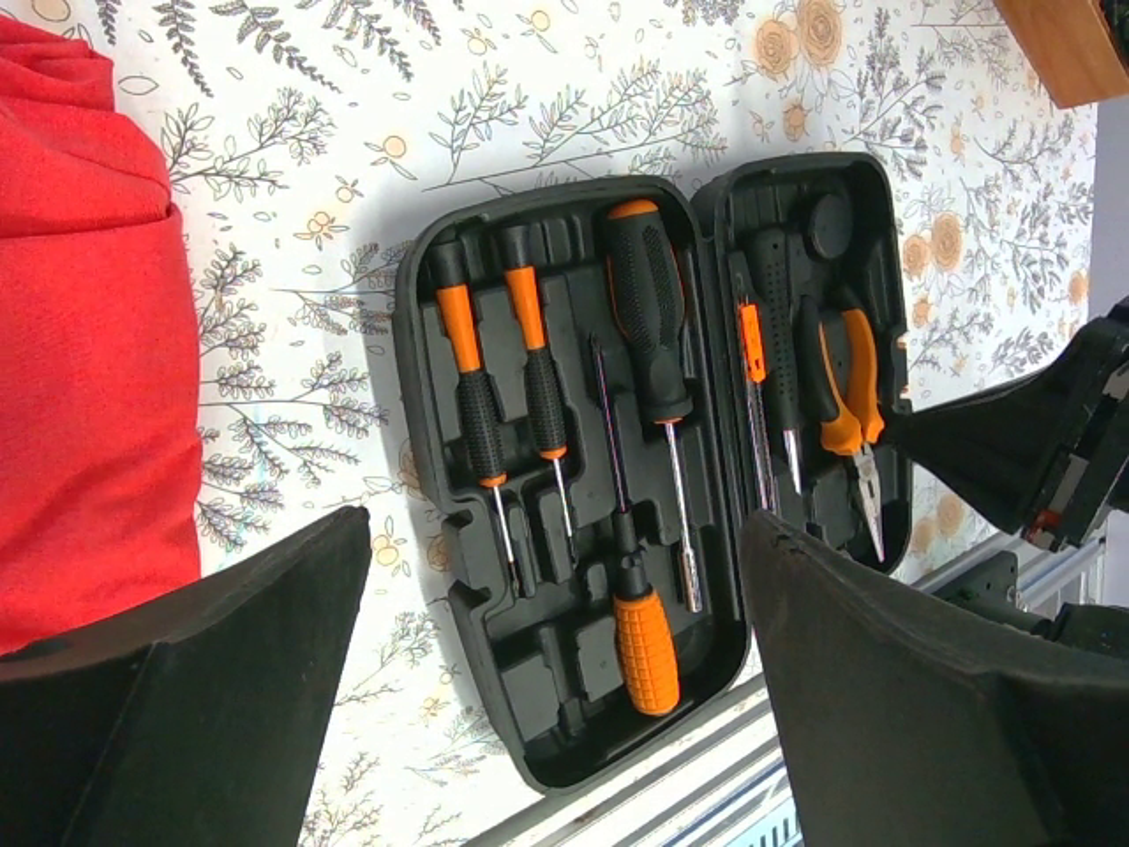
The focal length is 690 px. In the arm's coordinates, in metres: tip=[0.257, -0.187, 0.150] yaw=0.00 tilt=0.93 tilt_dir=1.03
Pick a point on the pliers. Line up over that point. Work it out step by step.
Pliers: at (852, 424)
Where the gripper would land: (352, 445)
Offset right in the image ≈ 0.264 m
Offset up in the image ≈ -0.005 m, ignoring height (the point only appears above the landing spot because of the viewpoint)
Image right, in the arm's axes = (cos(yaw), sin(yaw)) = (cos(0.00), sin(0.00)) = (1.000, 0.000)
Image up, in the arm's axes = (-sin(yaw), cos(yaw)) = (0.000, 1.000)
Move = offset right × image right + offset up × image up = 0.264 × (1.000, 0.000) + (-0.005) × (0.000, 1.000) = (0.264, -0.005) m
Goal = tip + move = (0.257, -0.187) + (0.264, -0.005) = (0.521, -0.192) m
Length of the move = √(0.264² + (-0.005)²) = 0.264 m
Already lined up (within 0.02 m)? 0.264 ≥ 0.02, so no
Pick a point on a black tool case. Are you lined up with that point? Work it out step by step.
Black tool case: at (542, 660)
Where the gripper would land: (352, 445)
Offset right in the image ≈ 0.070 m
Offset up in the image ≈ -0.096 m
Image right, in the arm's axes = (cos(yaw), sin(yaw)) = (cos(0.00), sin(0.00)) = (1.000, 0.000)
Image up, in the arm's axes = (-sin(yaw), cos(yaw)) = (0.000, 1.000)
Move = offset right × image right + offset up × image up = 0.070 × (1.000, 0.000) + (-0.096) × (0.000, 1.000) = (0.070, -0.096) m
Goal = tip + move = (0.257, -0.187) + (0.070, -0.096) = (0.327, -0.283) m
Length of the move = √(0.070² + (-0.096)²) = 0.119 m
Lined up (within 0.02 m)? 0.119 ≥ 0.02, so no
